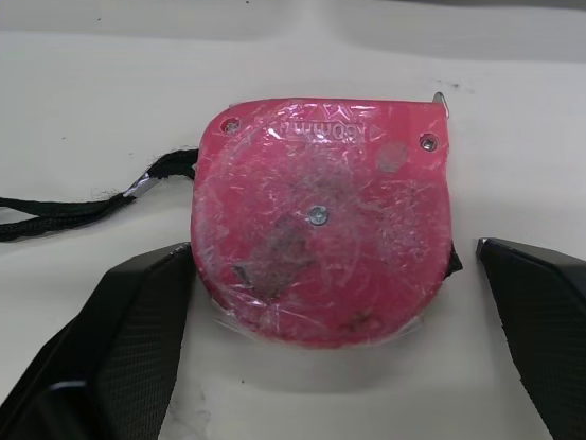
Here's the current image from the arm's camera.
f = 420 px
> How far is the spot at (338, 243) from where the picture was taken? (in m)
approx. 0.083m
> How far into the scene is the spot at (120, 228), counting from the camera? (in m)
approx. 0.104m
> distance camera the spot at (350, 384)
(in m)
approx. 0.093m
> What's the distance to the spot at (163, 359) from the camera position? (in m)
approx. 0.077m
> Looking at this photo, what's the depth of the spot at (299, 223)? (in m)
approx. 0.082m
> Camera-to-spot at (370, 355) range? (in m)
approx. 0.094m
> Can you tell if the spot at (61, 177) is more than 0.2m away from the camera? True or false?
false
